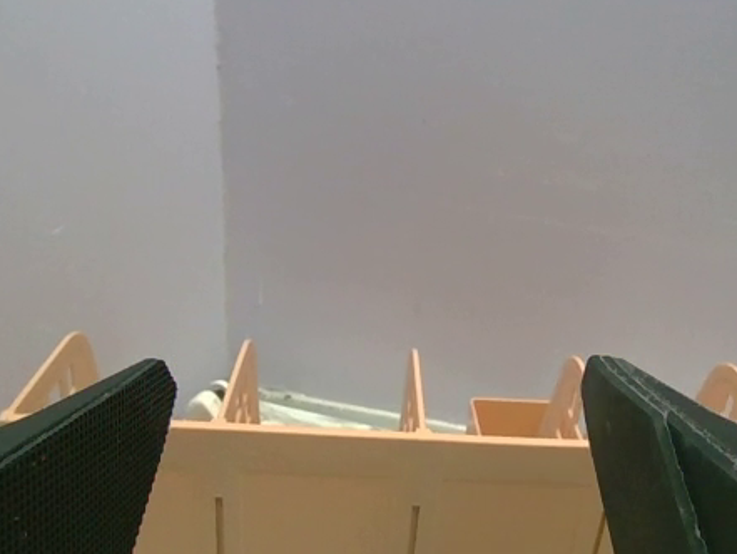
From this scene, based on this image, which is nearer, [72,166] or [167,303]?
[72,166]

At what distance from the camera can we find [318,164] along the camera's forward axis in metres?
0.711

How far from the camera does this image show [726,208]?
0.604 m

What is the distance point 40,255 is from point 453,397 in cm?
43.2

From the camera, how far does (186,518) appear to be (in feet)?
0.968

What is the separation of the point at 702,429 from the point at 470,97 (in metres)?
0.571

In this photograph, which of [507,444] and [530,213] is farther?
[530,213]

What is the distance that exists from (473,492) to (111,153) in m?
0.406

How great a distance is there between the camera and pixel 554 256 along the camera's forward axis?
67.0cm

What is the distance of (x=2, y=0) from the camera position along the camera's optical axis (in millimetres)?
439

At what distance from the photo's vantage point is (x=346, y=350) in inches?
30.90

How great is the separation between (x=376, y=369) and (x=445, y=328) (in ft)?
0.311

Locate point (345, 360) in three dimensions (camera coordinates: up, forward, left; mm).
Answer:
(-91, 791, 24)

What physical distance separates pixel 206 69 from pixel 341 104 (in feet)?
0.423

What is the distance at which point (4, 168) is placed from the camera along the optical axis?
18.18 inches

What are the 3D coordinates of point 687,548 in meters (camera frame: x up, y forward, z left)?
(-0.037, 0.096, -0.044)

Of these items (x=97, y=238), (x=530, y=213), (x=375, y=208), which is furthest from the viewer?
(x=375, y=208)

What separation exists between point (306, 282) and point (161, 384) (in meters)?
0.624

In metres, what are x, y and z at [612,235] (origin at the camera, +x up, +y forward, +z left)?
(0.038, 0.645, -0.222)

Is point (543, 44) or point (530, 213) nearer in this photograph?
point (543, 44)

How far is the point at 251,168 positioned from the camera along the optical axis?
0.735 meters

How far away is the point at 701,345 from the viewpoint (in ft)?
2.159

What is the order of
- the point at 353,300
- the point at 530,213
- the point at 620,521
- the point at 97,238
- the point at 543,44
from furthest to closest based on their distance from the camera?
the point at 353,300
the point at 530,213
the point at 543,44
the point at 97,238
the point at 620,521
